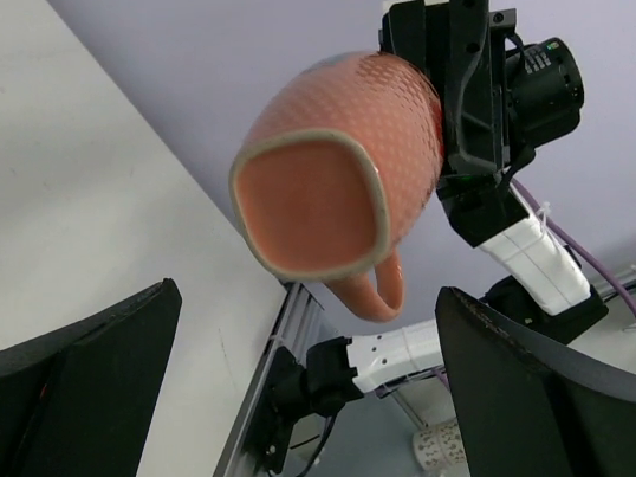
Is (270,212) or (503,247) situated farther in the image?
(503,247)

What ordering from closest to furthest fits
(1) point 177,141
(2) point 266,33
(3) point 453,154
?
(3) point 453,154 < (2) point 266,33 < (1) point 177,141

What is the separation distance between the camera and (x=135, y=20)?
75.1cm

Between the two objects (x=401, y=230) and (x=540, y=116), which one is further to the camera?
(x=540, y=116)

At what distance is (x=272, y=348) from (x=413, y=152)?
635 mm

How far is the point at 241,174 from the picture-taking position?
0.136m

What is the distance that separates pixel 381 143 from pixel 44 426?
104mm

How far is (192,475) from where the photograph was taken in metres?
0.515

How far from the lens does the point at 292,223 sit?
140 millimetres

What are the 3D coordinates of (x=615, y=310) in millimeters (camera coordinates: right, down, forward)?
(532, 129, 811)

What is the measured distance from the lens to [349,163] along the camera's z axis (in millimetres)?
129

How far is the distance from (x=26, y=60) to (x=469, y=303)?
2.288ft

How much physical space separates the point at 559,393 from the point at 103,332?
0.089m

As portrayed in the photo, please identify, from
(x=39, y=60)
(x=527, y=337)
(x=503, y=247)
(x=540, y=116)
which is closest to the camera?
(x=527, y=337)

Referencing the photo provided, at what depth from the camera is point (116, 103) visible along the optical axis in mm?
731

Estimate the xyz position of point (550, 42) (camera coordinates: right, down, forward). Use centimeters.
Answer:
(16.7, -14.1, 32.7)

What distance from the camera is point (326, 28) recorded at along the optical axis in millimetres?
712

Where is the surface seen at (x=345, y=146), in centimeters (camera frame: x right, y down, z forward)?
(0.8, -2.5, 12.7)

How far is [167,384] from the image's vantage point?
1.795 ft

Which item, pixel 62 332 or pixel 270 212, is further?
pixel 270 212

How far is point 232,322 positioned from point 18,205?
0.325 m

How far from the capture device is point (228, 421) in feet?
1.962

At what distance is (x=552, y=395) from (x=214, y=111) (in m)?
0.795
